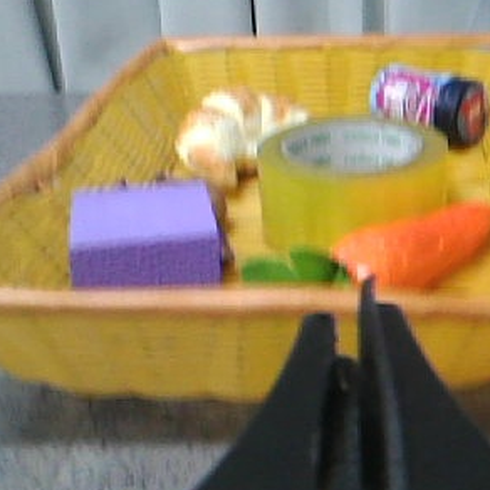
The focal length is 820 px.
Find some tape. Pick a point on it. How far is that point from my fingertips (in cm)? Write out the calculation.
Where the fingertips would meet: at (360, 373), depth ≈ 11.7 cm
Tape: at (334, 175), depth ≈ 43.3 cm
Ahead = object depth - fingertip depth = 43.3 - 11.7 = 31.6 cm
Right of the fingertips ≈ -0.5 cm
Down from the fingertips ≈ -1.7 cm
Distance = √(ahead² + right² + down²) = √(31.6² + (-0.5)² + (-1.7)²) = 31.6 cm
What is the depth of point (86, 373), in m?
0.328
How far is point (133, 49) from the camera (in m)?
0.803
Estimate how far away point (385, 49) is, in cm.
65.0
